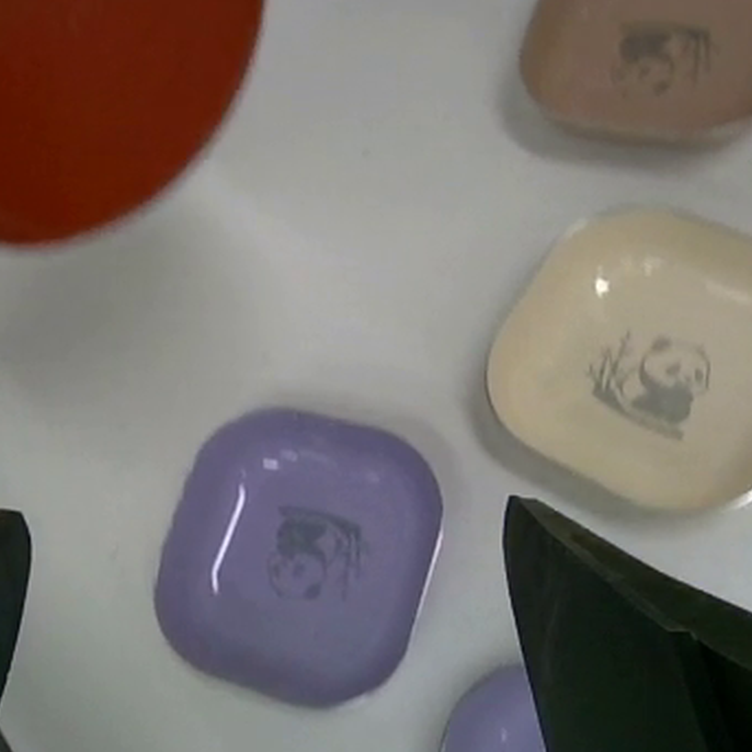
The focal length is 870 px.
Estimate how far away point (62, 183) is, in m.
0.306
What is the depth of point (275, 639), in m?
0.460
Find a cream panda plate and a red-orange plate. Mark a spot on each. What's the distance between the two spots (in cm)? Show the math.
Cream panda plate: pixel (665, 360), depth ~ 44.0 cm
Red-orange plate: pixel (75, 20), depth ~ 30.9 cm
Gap in the image plane ~ 29.1 cm
Depth gap = 44.0 - 30.9 = 13.1 cm
Straight-line distance = sqrt(gap in the image plane**2 + depth gap**2) = sqrt(29.1**2 + 13.1**2) = 31.9 cm
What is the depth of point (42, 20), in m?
0.315
